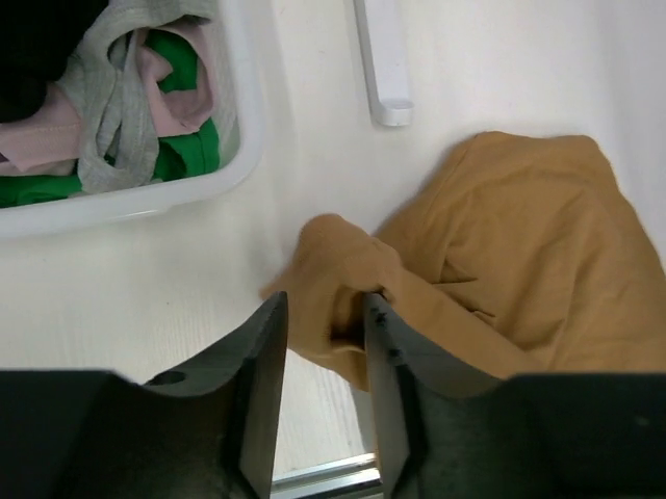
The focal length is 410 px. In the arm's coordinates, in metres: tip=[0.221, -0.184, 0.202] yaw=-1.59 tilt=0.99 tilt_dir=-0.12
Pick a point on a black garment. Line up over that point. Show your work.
Black garment: at (43, 31)
Where the gripper would land: (323, 305)
Offset right in the picture ~ -0.144 m
Offset up in the picture ~ 0.141 m
Picture right, in the arm's axes = (cos(yaw), sin(yaw)) = (cos(-1.59), sin(-1.59)) = (-0.019, -1.000)
Picture up, in the arm's axes = (-sin(yaw), cos(yaw)) = (1.000, -0.019)
Move = offset right * picture right + offset up * picture up = -0.144 * (-0.019, -1.000) + 0.141 * (1.000, -0.019) = (0.144, 0.141) m
New position = tip + move = (0.221, -0.184) + (0.144, 0.141) = (0.365, -0.043) m
Distance to move = sqrt(0.144**2 + 0.141**2) = 0.202 m
Lined up to begin with (within 0.02 m)? 0.202 >= 0.02, so no
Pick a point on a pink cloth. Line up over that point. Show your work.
Pink cloth: at (37, 145)
Where the gripper would land: (323, 305)
Offset right in the picture ~ -0.163 m
Offset up in the picture ~ 0.093 m
Picture right, in the arm's axes = (cos(yaw), sin(yaw)) = (cos(-1.59), sin(-1.59)) = (-0.019, -1.000)
Picture up, in the arm's axes = (-sin(yaw), cos(yaw)) = (1.000, -0.019)
Move = offset right * picture right + offset up * picture up = -0.163 * (-0.019, -1.000) + 0.093 * (1.000, -0.019) = (0.096, 0.161) m
New position = tip + move = (0.221, -0.184) + (0.096, 0.161) = (0.317, -0.023) m
Distance to move = sqrt(0.096**2 + 0.161**2) = 0.187 m
Lined up to begin with (within 0.02 m)? 0.187 >= 0.02, so no
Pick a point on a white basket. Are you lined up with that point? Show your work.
White basket: at (239, 119)
Where the gripper would land: (323, 305)
Offset right in the picture ~ -0.042 m
Offset up in the picture ~ 0.109 m
Picture right, in the arm's axes = (cos(yaw), sin(yaw)) = (cos(-1.59), sin(-1.59)) = (-0.019, -1.000)
Picture up, in the arm's axes = (-sin(yaw), cos(yaw)) = (1.000, -0.019)
Move = offset right * picture right + offset up * picture up = -0.042 * (-0.019, -1.000) + 0.109 * (1.000, -0.019) = (0.110, 0.040) m
New position = tip + move = (0.221, -0.184) + (0.110, 0.040) = (0.331, -0.144) m
Distance to move = sqrt(0.110**2 + 0.040**2) = 0.117 m
Lined up (within 0.02 m)? 0.117 >= 0.02, so no
